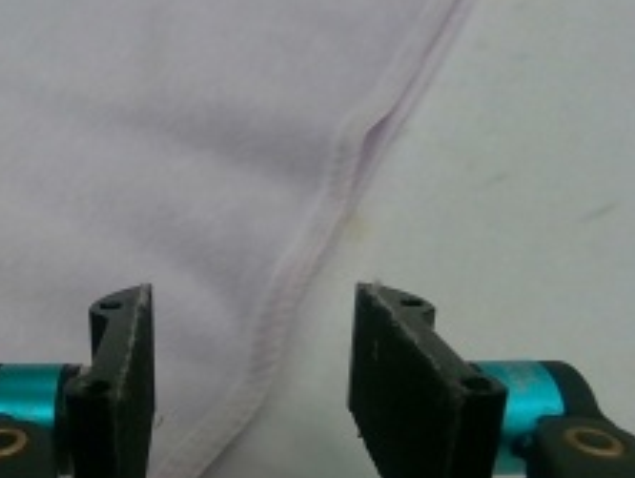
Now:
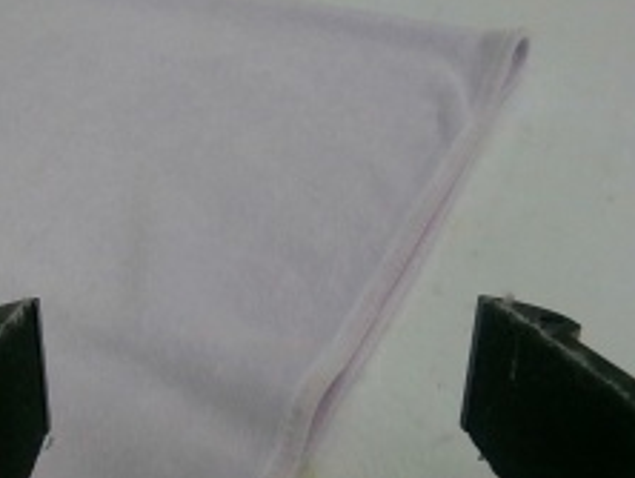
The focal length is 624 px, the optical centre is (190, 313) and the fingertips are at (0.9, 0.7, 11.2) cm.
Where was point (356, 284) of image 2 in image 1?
[393, 41]
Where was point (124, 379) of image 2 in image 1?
[153, 147]
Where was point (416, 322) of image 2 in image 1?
[461, 72]
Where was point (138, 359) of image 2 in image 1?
[166, 127]
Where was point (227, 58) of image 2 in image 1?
out of view
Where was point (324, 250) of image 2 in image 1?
[356, 14]
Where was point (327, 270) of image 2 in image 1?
[361, 31]
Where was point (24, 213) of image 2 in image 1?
[28, 13]
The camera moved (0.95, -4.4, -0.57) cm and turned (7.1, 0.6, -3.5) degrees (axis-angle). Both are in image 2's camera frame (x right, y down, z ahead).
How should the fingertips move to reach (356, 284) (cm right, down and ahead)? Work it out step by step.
Match in image 1: (393, 41)
Lens distortion: small
Corrected for the turn = (393, 41) rotated by (-7.1, -0.6, 3.5) degrees = (390, 141)
Disparity in y = 141 - 284 = -143 px
Pixels from centre = 141 - 313 = -172 px
Depth = (focal length · move down - pixels from centre · move ahead) / disparity = (624 · (-4.4) - (-172) · (-0.57)) / (-143) = (-2745.6 - 98.04) / (-143) = -2843.64 / (-143) = 19.9 cm
Right of the camera = (x - centre x) · depth / focal length = (356 - 190) · 19.9 / 624 = 5.3 cm
Down from the camera = (y - centre y) · depth / focal length = (284 - 313) · 19.9 / 624 = -0.9 cm
Offset = (right, down, depth) - fingertips = (5.3, -0.9, 19.9) - (0.9, 0.7, 11.2) = (4.4, -1.6, 8.7) cm
Between the fingers? no
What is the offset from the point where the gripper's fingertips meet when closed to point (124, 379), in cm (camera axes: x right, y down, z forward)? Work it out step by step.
Match in image 1: (153, 147)
Lens distortion: small
Corrected for the turn = (153, 147) rotated by (-7.1, -0.6, 3.5) degrees = (155, 225)
Disparity in y = 225 - 379 = -154 px
Pixels from centre = 225 - 313 = -88 px
Depth = (focal length · move down - pixels from centre · move ahead) / disparity = (624 · (-4.4) - (-88) · (-0.57)) / (-154) = (-2745.6 - 50.16) / (-154) = -2795.76 / (-154) = 18.2 cm
Right of the camera = (x - centre x) · depth / focal length = (124 - 190) · 18.2 / 624 = -1.9 cm
Down from the camera = (y - centre y) · depth / focal length = (379 - 313) · 18.2 / 624 = 1.9 cm
Offset = (right, down, depth) - fingertips = (-1.9, 1.9, 18.2) - (0.9, 0.7, 11.2) = (-2.8, 1.2, 7.0) cm
Between the fingers? no
